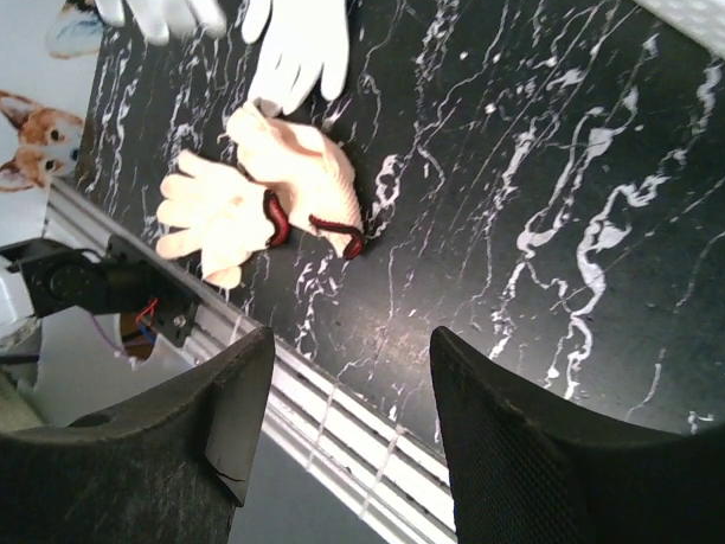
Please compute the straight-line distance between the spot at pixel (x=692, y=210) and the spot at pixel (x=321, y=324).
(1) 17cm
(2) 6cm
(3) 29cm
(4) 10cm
(3)
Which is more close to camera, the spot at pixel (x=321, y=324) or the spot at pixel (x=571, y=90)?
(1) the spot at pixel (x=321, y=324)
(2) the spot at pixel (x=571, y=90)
(2)
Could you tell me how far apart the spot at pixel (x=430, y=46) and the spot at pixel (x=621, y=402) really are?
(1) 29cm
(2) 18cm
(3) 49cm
(1)
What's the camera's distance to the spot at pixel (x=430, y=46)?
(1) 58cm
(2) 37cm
(2)
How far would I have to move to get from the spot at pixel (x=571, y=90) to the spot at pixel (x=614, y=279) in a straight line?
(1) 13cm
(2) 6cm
(1)
